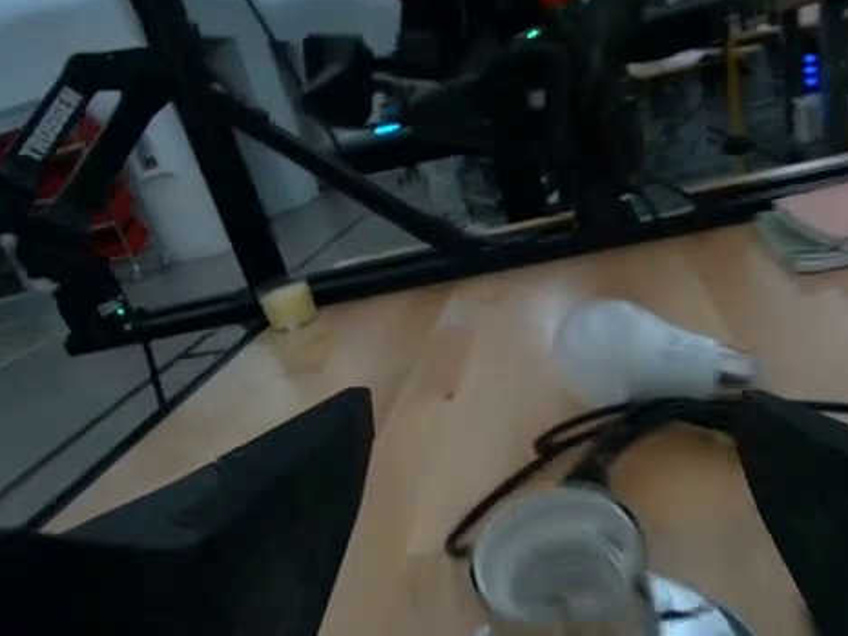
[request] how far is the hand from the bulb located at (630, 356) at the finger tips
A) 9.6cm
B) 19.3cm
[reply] B) 19.3cm
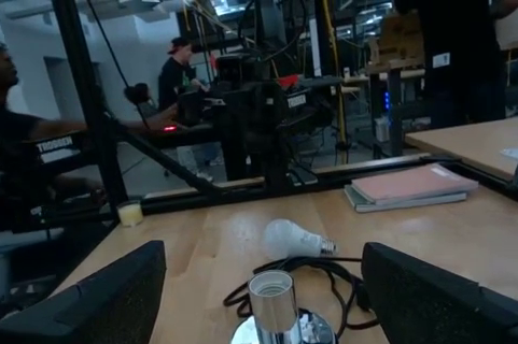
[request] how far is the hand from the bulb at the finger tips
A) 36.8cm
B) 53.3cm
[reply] A) 36.8cm
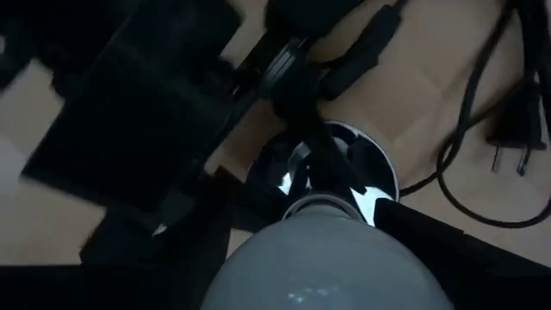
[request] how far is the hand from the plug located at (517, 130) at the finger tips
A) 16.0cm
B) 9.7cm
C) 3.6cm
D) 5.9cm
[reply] A) 16.0cm
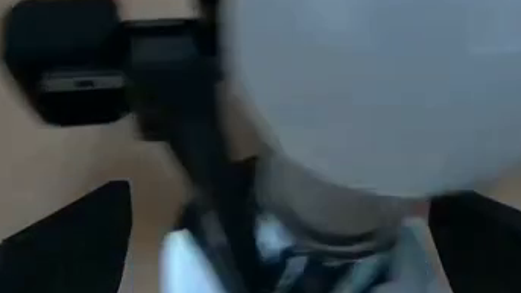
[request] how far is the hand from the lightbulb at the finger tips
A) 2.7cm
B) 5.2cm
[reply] B) 5.2cm
